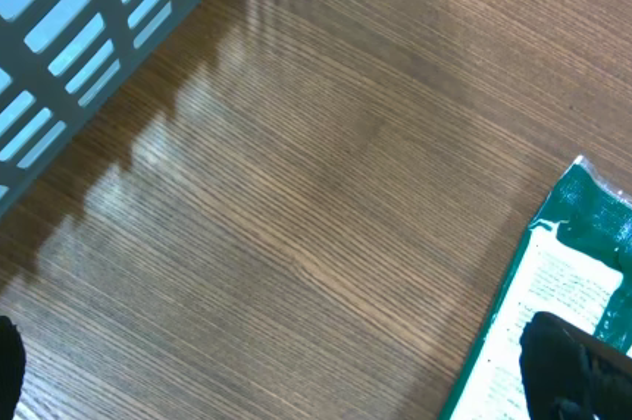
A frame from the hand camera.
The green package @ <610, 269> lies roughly 0.245 m from the fingertips.
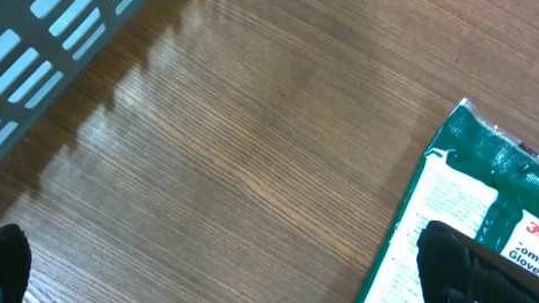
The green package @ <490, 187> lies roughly 0.246 m from the fingertips.
